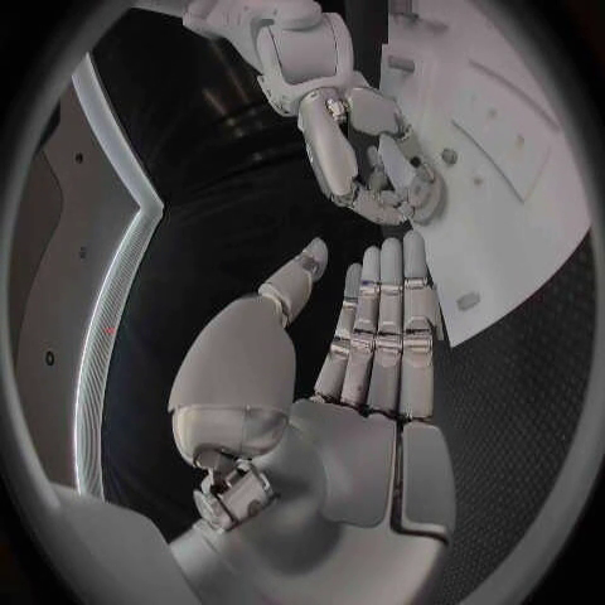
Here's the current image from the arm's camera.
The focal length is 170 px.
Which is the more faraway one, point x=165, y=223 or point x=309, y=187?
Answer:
point x=165, y=223
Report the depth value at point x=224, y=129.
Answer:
~0.923 m
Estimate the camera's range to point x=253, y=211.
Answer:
~1.017 m
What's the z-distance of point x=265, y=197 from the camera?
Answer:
~1.062 m
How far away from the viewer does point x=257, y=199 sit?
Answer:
~1.066 m
